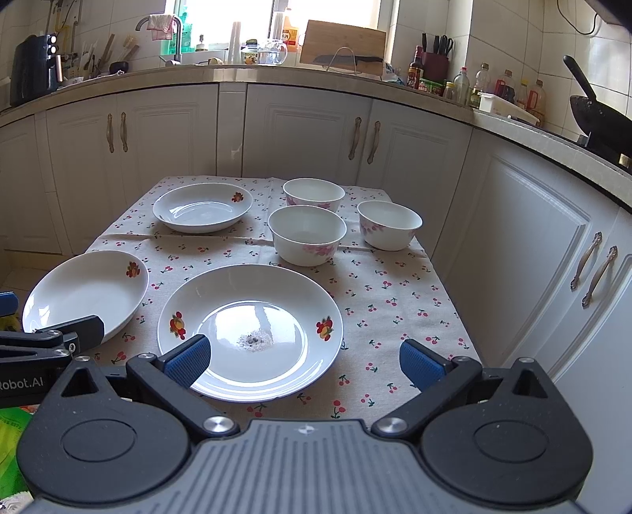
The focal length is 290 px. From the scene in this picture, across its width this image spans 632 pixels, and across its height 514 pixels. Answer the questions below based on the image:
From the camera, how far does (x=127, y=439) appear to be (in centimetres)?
4.4

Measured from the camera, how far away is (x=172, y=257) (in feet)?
1.286

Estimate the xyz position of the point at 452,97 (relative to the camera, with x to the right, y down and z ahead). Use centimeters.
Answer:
(57.9, -69.2, 91.6)

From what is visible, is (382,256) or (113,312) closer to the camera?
(113,312)

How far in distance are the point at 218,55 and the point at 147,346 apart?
4.300 feet

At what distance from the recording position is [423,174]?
90.8cm

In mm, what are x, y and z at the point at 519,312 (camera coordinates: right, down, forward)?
(546, 105, 610)

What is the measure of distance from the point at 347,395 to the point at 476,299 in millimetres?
748

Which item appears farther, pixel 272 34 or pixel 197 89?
pixel 272 34

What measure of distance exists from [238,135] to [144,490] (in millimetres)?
924

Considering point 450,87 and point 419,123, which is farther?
point 450,87

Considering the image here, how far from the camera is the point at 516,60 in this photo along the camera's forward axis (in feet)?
2.534

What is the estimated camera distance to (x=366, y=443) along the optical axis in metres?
0.050

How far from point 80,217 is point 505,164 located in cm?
152.3

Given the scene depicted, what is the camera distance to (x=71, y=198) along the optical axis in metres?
0.874

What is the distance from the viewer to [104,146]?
77.6cm

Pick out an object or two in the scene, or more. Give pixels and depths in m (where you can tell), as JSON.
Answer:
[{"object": "bowls", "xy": [307, 239]}, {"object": "stained plate", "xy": [251, 330], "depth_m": 0.293}]

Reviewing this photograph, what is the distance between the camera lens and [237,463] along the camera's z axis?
1.73 inches
